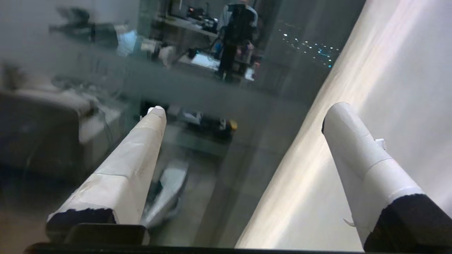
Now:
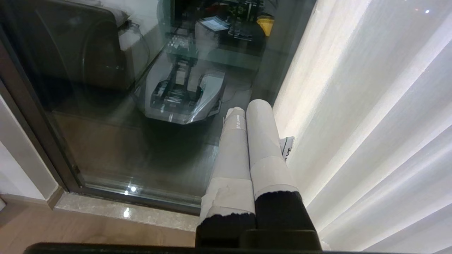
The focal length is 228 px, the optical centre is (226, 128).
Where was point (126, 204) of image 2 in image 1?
out of view
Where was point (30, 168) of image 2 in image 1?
out of view
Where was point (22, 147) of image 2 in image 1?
out of view
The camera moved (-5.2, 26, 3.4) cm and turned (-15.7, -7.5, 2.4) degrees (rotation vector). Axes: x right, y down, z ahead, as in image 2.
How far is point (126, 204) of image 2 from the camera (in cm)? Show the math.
Same point in image 1: out of view, so can't triangulate
Estimated depth ≈ 110.2 cm
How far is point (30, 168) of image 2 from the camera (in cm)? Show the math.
Same point in image 1: out of view, so can't triangulate
Estimated depth ≈ 91.8 cm
